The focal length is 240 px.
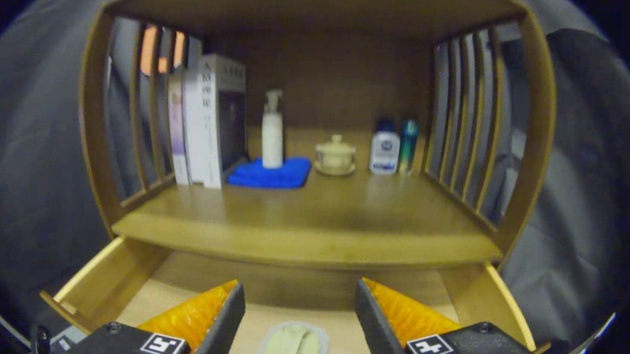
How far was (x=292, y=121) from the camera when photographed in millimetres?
526

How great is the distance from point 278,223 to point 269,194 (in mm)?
102

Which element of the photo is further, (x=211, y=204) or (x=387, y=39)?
(x=387, y=39)

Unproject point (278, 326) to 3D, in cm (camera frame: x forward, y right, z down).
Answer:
(23.7, -4.4, 20.9)

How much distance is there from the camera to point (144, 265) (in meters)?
0.281

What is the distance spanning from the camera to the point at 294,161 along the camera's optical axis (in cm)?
53.3

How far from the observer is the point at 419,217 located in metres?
0.321

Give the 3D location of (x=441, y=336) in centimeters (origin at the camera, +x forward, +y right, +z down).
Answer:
(6.2, 5.0, 6.9)

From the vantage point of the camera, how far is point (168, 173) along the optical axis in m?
0.409

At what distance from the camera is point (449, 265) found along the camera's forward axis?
8.67 inches

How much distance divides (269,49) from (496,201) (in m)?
0.930

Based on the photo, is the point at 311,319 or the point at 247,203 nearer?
the point at 311,319

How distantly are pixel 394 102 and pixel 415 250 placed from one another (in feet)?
1.279

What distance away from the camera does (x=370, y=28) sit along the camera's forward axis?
392 mm

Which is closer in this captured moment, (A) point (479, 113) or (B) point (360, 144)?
(A) point (479, 113)

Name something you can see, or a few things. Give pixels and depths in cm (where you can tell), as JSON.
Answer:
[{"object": "countertop", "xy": [307, 228], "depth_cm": 28.9}, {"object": "drawer", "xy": [109, 283]}]

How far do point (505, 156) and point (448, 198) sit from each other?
1.828ft

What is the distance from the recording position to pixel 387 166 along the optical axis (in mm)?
517
